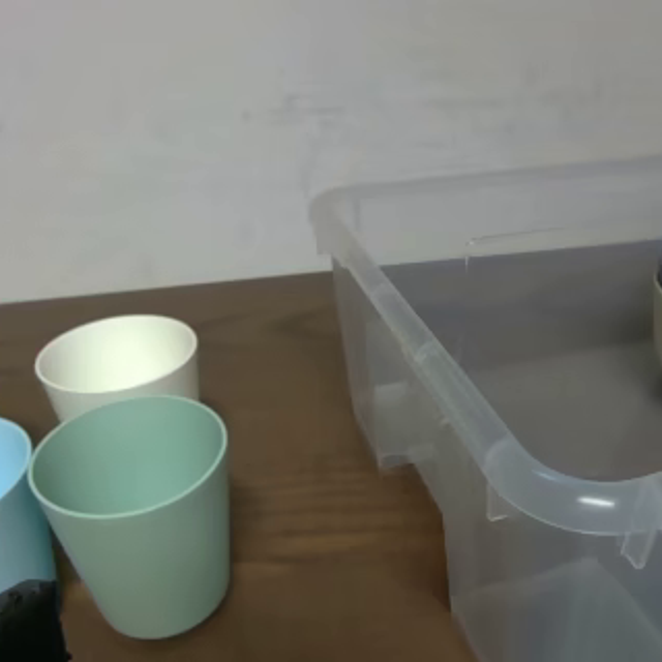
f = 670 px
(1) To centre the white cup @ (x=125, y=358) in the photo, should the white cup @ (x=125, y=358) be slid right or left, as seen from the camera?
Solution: Right.
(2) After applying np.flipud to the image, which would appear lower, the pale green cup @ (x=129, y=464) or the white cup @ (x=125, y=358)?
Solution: The white cup.
